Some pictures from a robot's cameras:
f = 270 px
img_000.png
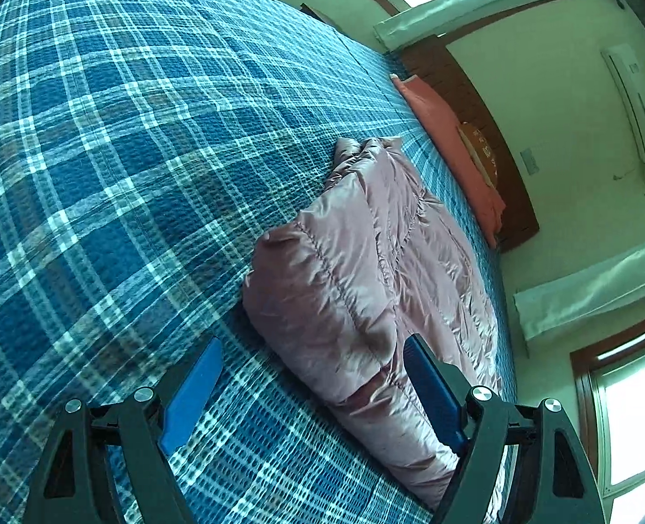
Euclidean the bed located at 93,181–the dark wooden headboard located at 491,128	184.0 cm
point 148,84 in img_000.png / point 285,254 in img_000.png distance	13.5 cm
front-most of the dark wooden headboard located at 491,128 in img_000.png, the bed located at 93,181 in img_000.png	the bed
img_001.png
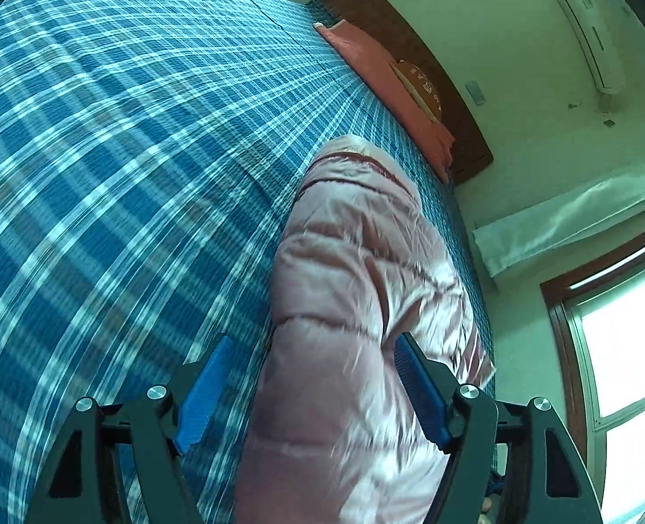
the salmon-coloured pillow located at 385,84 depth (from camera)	101.0 cm
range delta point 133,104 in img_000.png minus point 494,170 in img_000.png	-106.2 cm
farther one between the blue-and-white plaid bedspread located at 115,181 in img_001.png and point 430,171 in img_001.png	point 430,171 in img_001.png
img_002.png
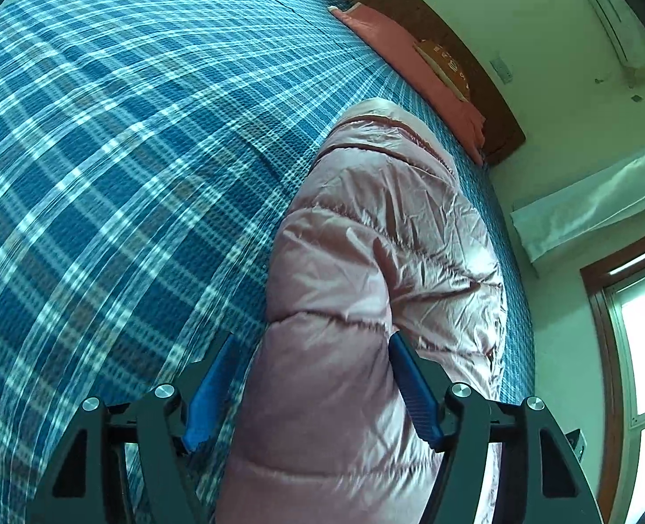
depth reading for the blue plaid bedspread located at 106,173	10.4 cm
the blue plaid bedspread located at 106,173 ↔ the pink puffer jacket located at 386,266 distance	14.8 cm
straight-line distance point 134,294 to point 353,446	11.0 cm
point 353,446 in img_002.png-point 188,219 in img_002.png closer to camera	point 353,446 in img_002.png
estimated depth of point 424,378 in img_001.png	8.5 cm
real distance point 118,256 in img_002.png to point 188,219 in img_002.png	4.3 cm
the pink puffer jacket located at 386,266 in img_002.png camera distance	12.0 cm
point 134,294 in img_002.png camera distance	10.1 cm
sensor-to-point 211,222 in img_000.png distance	12.6 cm
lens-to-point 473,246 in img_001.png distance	122.5 cm
